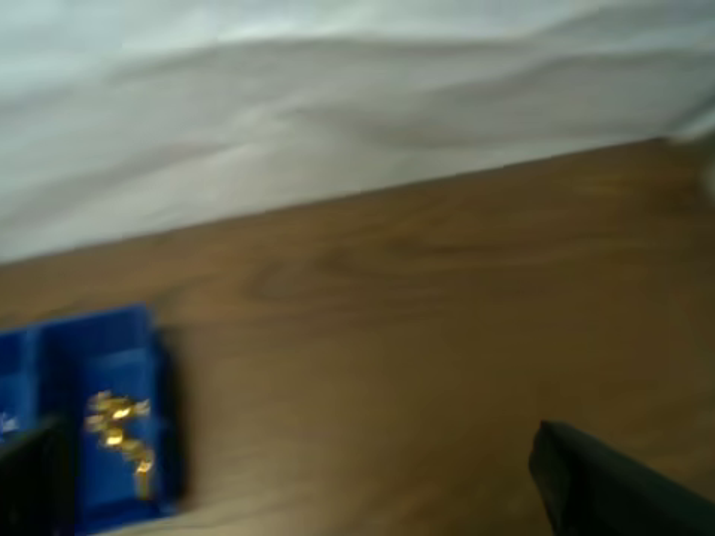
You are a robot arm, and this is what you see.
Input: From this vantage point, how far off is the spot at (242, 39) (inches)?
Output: 13.1
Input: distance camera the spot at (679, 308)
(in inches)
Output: 20.3
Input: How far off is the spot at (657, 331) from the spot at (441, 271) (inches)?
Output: 8.4
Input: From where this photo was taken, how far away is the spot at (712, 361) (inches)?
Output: 19.4
